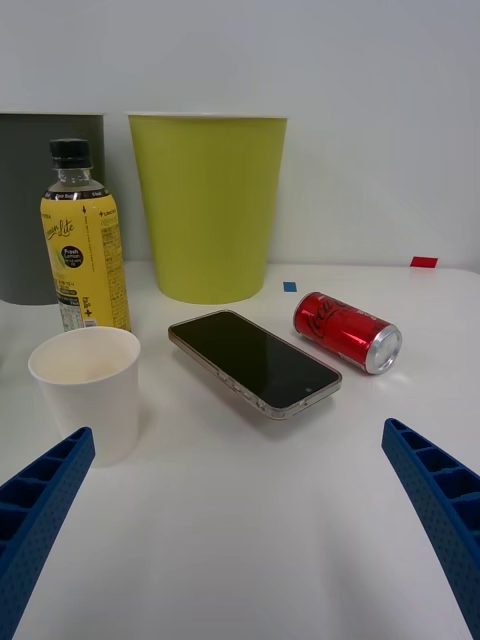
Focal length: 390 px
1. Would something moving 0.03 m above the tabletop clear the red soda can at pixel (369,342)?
no
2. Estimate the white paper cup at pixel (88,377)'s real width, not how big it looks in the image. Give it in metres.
~0.059 m
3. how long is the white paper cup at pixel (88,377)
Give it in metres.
~0.096 m
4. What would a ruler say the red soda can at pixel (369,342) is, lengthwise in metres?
~0.114 m
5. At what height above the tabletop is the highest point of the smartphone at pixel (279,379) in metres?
~0.039 m
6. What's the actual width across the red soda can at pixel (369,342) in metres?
~0.049 m
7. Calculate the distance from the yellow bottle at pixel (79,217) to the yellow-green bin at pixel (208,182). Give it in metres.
~0.176 m
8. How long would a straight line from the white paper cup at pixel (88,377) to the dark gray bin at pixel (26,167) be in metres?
~0.276 m
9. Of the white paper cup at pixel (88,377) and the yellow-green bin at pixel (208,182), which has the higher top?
the yellow-green bin
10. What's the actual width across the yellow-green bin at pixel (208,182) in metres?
~0.168 m
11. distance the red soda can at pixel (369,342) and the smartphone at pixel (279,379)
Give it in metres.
~0.106 m
